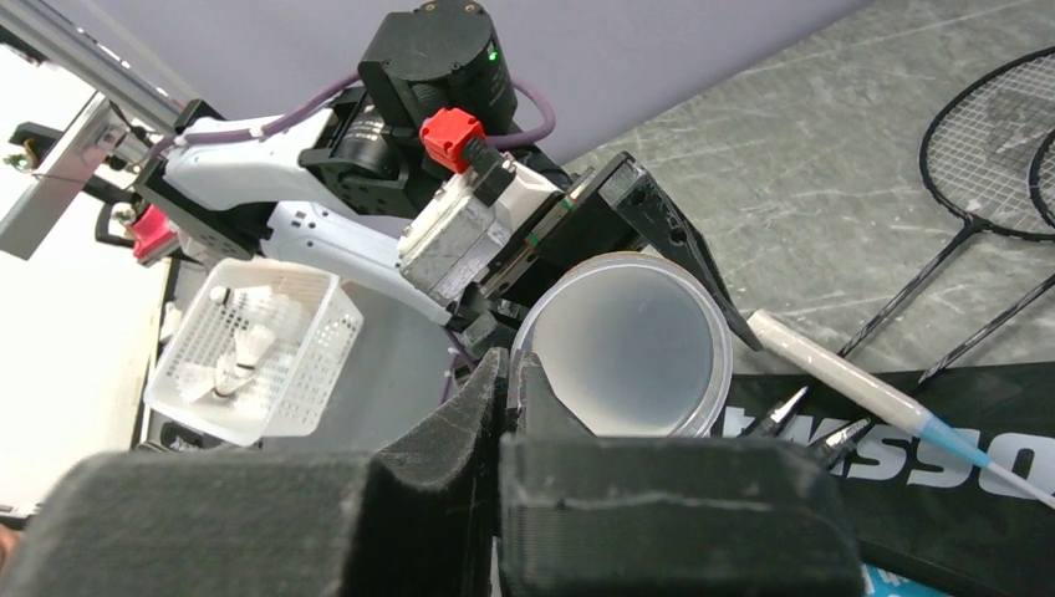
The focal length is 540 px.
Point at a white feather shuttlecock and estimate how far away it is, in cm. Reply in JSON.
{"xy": [261, 305], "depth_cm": 83.2}
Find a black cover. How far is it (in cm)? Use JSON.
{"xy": [961, 537], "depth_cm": 38.2}
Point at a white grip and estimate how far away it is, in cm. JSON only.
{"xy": [789, 345], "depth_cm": 48.7}
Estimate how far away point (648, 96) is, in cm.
75.8
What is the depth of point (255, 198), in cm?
42.4
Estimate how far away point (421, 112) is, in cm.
26.8
